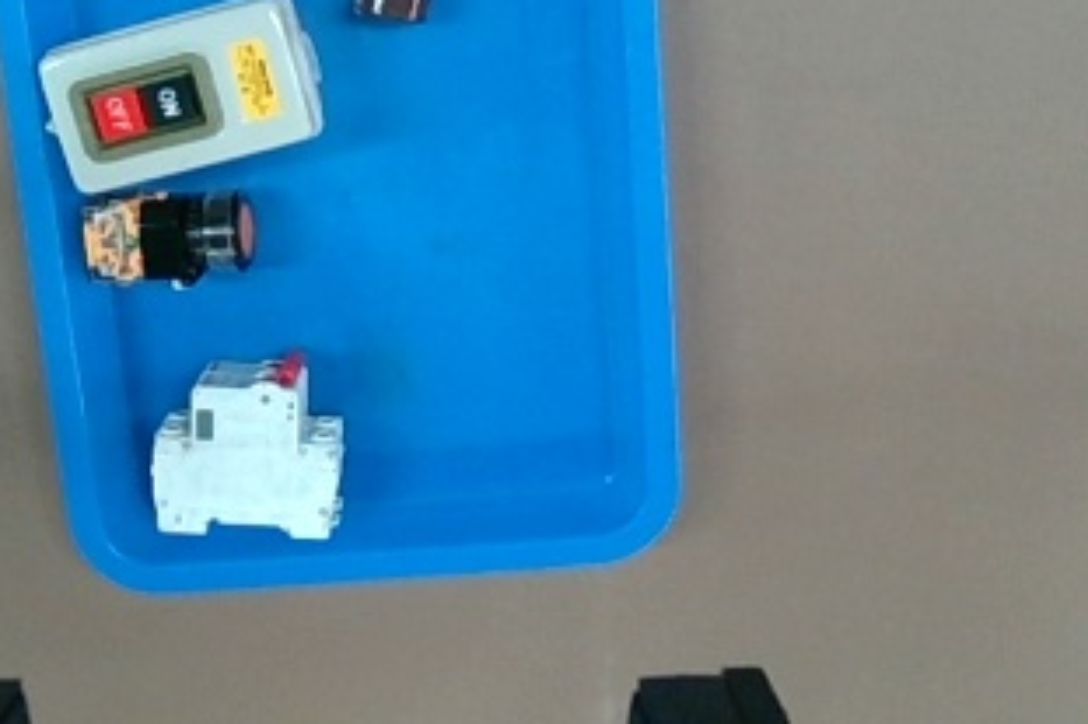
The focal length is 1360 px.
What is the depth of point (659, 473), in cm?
57.8
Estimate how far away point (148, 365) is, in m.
0.60
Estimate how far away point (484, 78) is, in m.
0.57
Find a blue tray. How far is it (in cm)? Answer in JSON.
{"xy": [463, 246], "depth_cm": 58.5}
